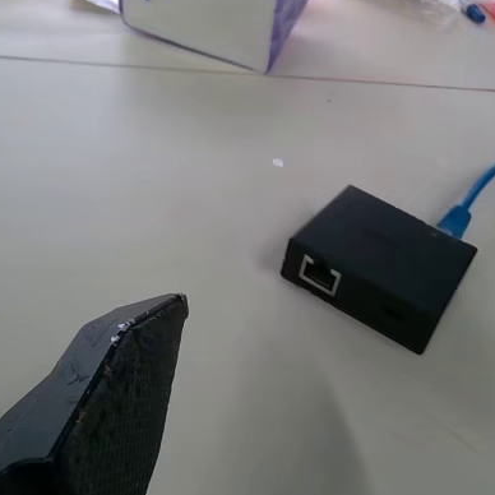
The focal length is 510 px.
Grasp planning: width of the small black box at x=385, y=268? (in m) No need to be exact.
Roughly 0.06 meters.
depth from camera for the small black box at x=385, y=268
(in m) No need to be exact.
The depth is 0.17 meters.
